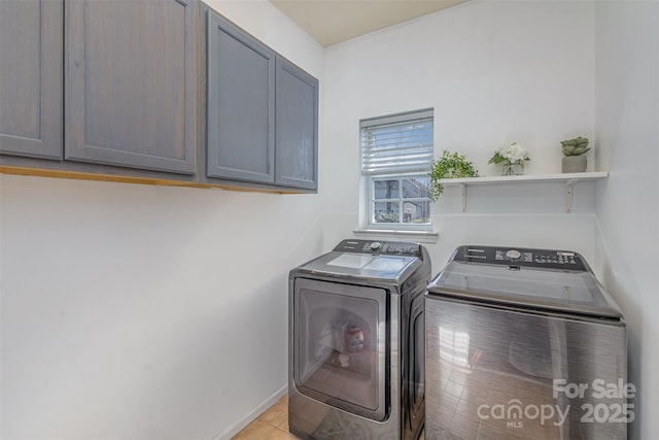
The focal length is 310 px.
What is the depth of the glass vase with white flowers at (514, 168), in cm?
195.9
